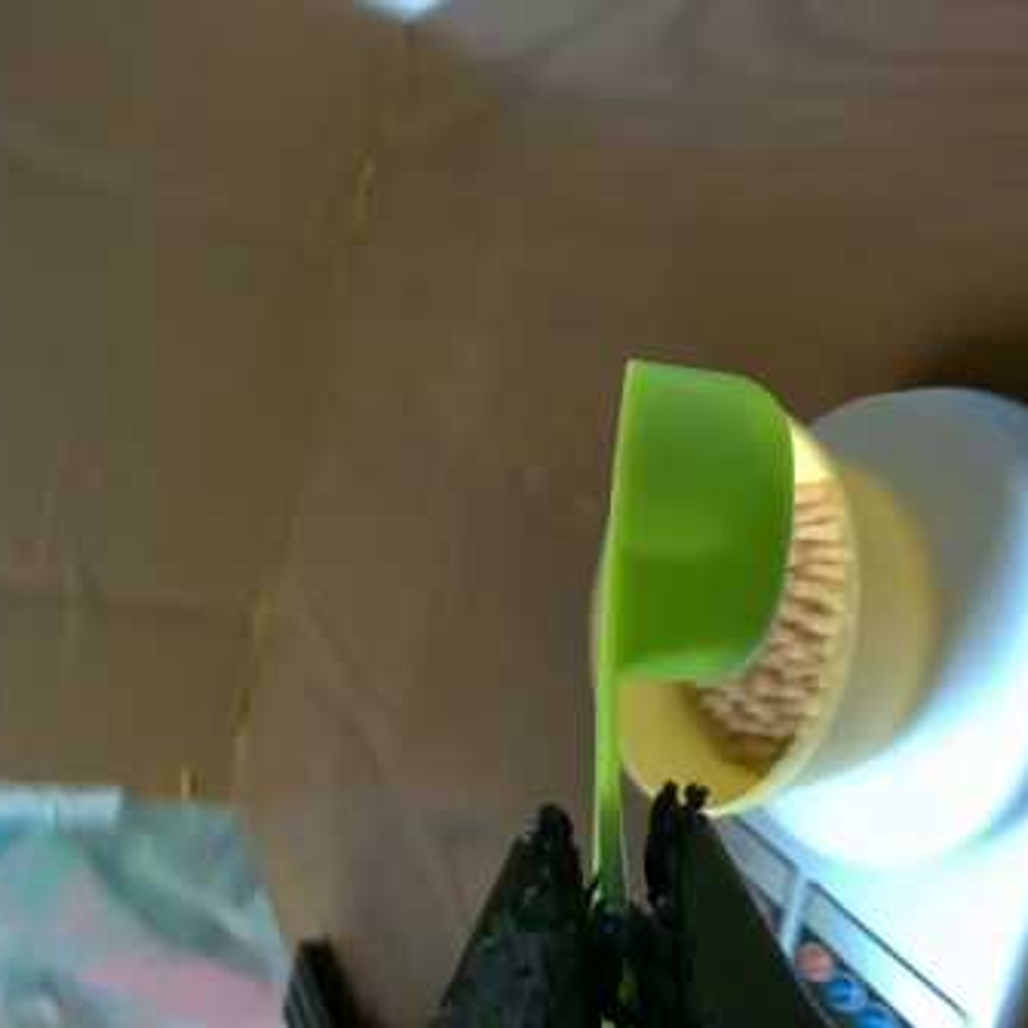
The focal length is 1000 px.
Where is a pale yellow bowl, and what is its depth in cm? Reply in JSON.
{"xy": [882, 649], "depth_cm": 25.3}
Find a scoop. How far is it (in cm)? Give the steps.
Location: (704, 461)
Edges: (599, 629), (755, 645)
Size in pixels = √((755 - 599)² + (645 - 629)²) = 157 px
Physical size ≈ 2.0 cm
Depth = focal length · physical size / size in pixels = 1000 · 2.0 / 157 = 12.7 cm
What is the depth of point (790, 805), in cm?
31.3
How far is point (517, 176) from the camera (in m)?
0.652
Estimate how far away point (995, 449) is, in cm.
26.7
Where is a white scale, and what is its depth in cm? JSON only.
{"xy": [915, 860], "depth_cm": 28.0}
